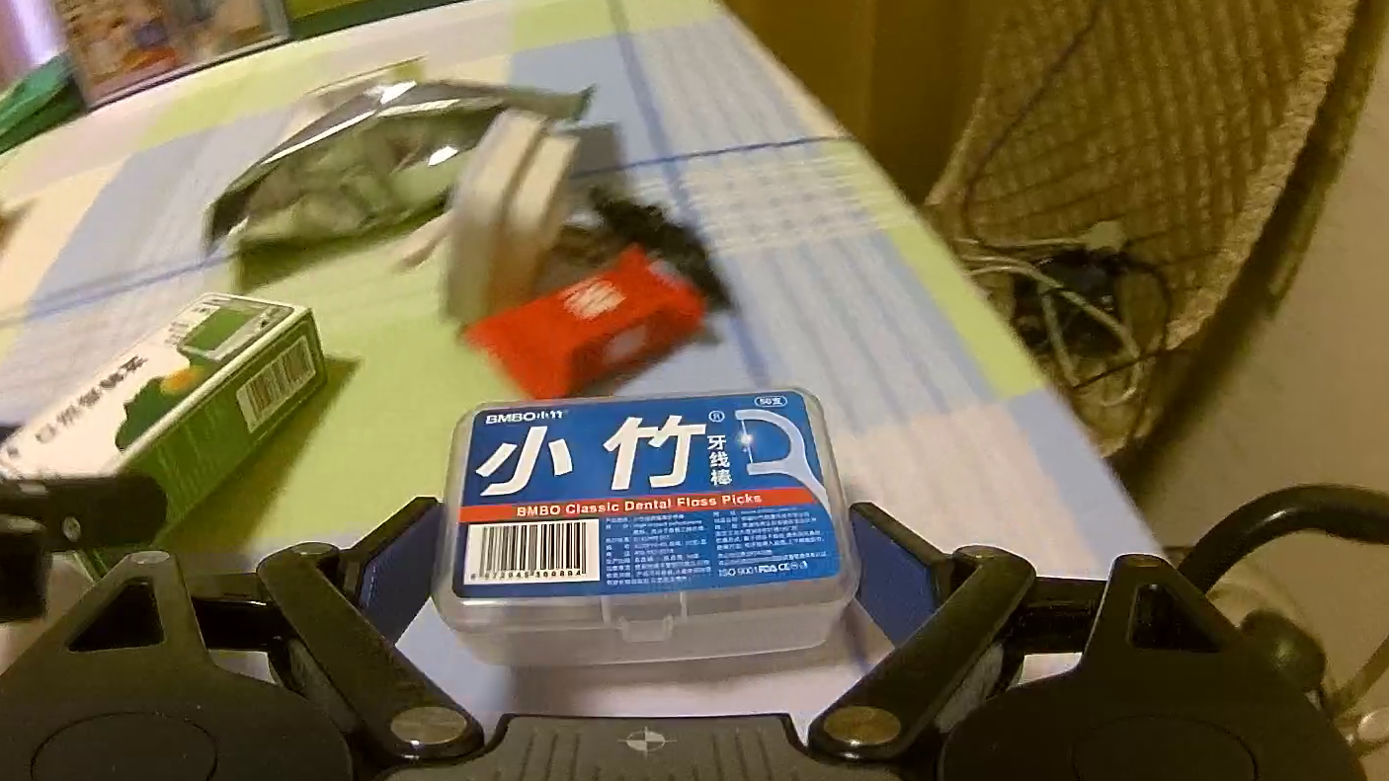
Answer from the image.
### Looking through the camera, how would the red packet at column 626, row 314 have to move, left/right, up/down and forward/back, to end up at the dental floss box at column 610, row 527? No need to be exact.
0 millimeters to the left, 39 millimeters down, 112 millimeters back

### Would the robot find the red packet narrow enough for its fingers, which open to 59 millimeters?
yes

